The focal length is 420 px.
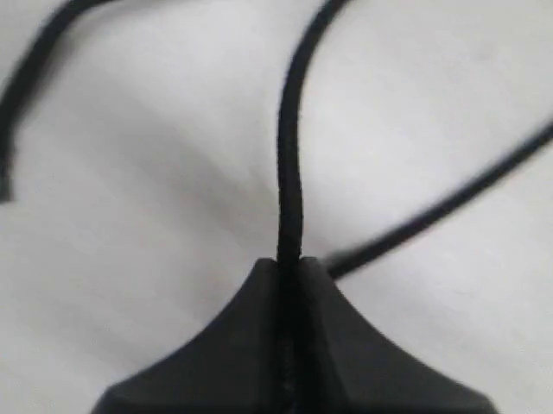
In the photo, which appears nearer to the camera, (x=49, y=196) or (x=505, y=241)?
(x=49, y=196)

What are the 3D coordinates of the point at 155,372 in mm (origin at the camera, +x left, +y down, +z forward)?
(17, 26, 62)

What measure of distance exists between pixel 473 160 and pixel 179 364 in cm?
15.2

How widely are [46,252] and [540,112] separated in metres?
0.204

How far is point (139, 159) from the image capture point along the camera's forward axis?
161 millimetres

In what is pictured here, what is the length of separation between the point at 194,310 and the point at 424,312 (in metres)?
0.100

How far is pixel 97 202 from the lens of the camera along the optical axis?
163mm

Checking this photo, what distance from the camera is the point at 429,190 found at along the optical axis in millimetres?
177

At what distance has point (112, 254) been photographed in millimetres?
168

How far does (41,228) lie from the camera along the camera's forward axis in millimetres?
163

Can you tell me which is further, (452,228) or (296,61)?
(452,228)

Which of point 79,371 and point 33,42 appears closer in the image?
point 33,42

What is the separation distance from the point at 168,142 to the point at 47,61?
0.161 ft

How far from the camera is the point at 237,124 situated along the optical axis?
6.41 inches

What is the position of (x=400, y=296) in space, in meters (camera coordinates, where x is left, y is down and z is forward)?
(-0.054, 0.046, 0.186)

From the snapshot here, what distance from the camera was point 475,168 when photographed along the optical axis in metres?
0.176

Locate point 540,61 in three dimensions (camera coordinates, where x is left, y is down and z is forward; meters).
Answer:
(-0.105, -0.051, 0.171)

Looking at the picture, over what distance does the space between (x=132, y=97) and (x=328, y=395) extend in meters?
0.131

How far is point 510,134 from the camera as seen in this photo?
175 millimetres

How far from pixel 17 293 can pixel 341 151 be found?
0.453 feet

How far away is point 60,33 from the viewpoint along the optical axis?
147mm
